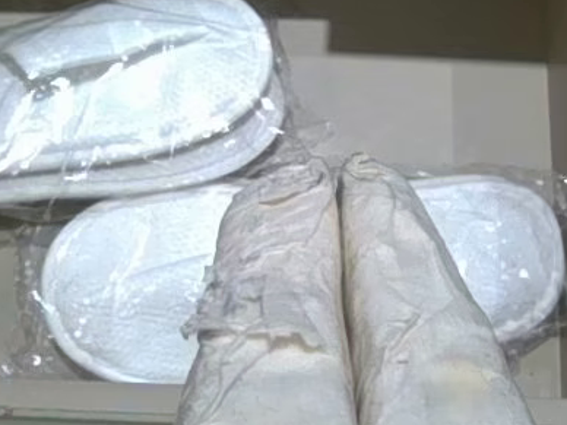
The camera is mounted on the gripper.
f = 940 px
Can you tell if the spot at pixel (425, 69) is closer to the camera than the spot at pixel (130, 411)? Reply YES or NO.
NO
what's the real distance the spot at pixel (538, 200) to the spot at pixel (474, 189)
No need to be exact. Spell it out.
three centimetres
How far is the spot at pixel (474, 189) from me, looking through this camera? No need to be exact. Spell it out.
forty-seven centimetres
How far from the spot at pixel (425, 69) is the spot at pixel (168, 367)? No need to be exact. Spell it out.
twenty-three centimetres
The spot at pixel (78, 338) to the spot at pixel (92, 301), how far? No need to be exact. Spell it out.
two centimetres
How much distance separates the camera from the spot at pixel (538, 200)? No need to be exact. Spell it out.
forty-seven centimetres
